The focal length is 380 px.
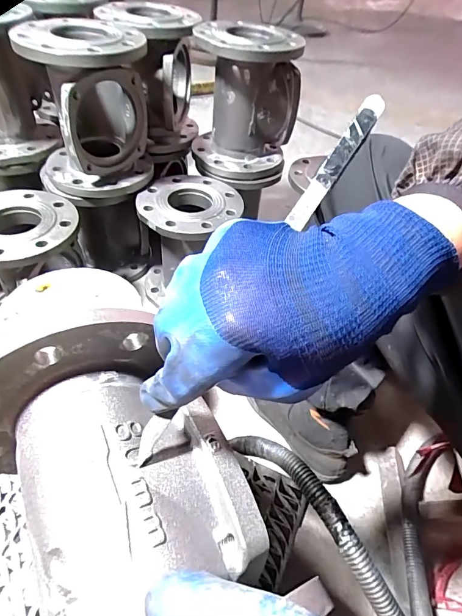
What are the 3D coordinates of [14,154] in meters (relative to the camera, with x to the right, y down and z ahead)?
(-0.409, -0.289, 0.724)

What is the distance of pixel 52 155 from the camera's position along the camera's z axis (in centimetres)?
72.5

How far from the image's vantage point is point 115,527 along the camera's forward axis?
21.0 cm

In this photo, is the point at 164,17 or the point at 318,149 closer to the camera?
the point at 164,17

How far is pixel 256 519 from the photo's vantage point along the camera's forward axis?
9.16 inches

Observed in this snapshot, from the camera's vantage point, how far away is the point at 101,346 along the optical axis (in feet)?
0.914

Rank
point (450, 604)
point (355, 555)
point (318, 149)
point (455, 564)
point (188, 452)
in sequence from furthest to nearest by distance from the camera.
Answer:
point (318, 149), point (455, 564), point (450, 604), point (355, 555), point (188, 452)

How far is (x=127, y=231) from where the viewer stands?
0.815 metres

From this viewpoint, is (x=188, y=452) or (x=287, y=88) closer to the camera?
(x=188, y=452)

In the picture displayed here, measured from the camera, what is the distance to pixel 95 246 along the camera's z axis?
0.821 metres

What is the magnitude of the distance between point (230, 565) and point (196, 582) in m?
0.077

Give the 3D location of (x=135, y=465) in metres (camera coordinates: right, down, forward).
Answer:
(-0.059, 0.098, 0.236)

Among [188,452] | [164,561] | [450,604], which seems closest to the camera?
[164,561]

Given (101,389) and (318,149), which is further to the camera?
(318,149)

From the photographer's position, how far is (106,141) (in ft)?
2.408

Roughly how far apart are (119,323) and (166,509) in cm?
12.6

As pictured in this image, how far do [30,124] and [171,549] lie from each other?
0.829m

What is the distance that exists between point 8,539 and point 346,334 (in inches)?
13.98

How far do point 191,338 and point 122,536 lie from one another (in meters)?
0.122

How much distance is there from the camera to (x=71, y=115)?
1.922 ft

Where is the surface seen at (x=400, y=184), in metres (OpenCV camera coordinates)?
(0.107, -0.078, 0.245)

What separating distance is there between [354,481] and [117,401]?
1.583ft

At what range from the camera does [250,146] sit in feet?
2.577
